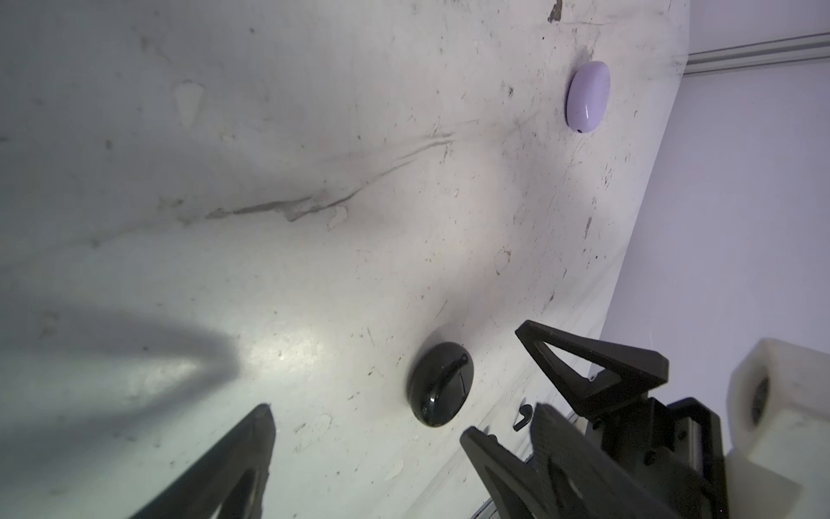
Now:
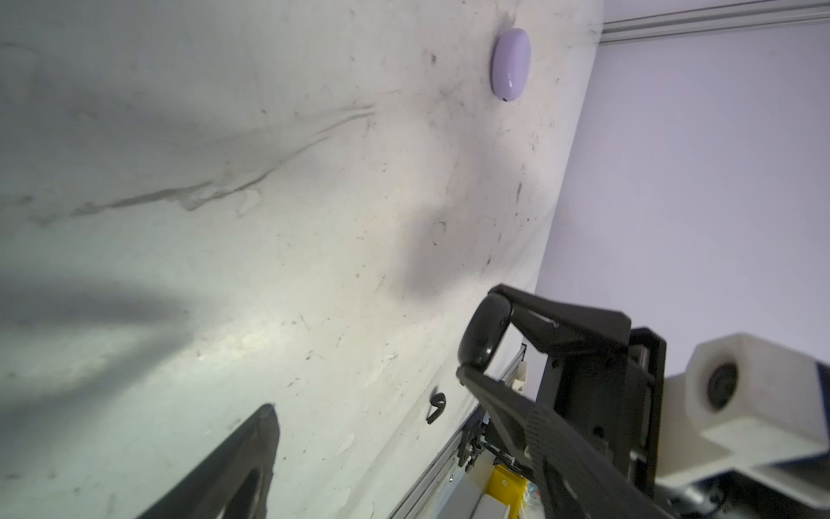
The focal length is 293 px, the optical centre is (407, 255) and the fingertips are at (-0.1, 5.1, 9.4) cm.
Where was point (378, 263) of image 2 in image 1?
[442, 286]
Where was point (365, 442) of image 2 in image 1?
[413, 473]
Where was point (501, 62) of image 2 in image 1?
[578, 95]
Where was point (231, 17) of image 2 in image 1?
[342, 57]
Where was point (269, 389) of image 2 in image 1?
[332, 398]
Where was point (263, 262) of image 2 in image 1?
[343, 274]
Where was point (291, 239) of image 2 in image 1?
[368, 255]
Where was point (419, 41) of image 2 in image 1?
[498, 75]
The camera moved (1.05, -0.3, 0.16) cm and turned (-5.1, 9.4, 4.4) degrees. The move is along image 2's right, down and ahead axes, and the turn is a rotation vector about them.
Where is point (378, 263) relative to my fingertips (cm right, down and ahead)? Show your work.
Match in image 1: (442, 286)
Lens distortion: small
With the camera's turn undone = (442, 286) rotated by (5.1, -9.4, -4.4) degrees = (395, 259)
Shift in x = 395 − 378 = 17 px
Pixels from centre = 395 − 407 = -12 px
Depth = (focal length × move right − pixels from centre × move ahead) / shift = (293 × 1.05 − (-12) × 0.16) / 17 = (307.65 − (-1.92)) / 17 = 309.57 / 17 = 18.2 cm
Right of the camera = (x − centre x) × depth / focal length = (378 − 407) × 18.2 / 293 = -1.8 cm
Down from the camera = (y − centre y) × depth / focal length = (263 − 255) × 18.2 / 293 = 0.5 cm
Offset = (right, down, depth) − fingertips = (-1.8, 0.5, 18.2) − (-0.1, 5.1, 9.4) = (-1.7, -4.6, 8.8) cm
Is that point where the fingertips would close? no
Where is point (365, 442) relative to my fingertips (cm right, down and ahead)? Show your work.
Match in image 1: (413, 473)
Lens distortion: small, but non-square pixels can throw off triangulation
Estimated depth ≈ 21.7 cm
Right of the camera ≈ -3.1 cm
Down from the camera ≈ 12.9 cm
Offset = (right, down, depth) − fingertips = (-3.1, 12.9, 21.7) − (-0.1, 5.1, 9.4) = (-3.0, 7.8, 12.3) cm
Is that point where the fingertips would close? no
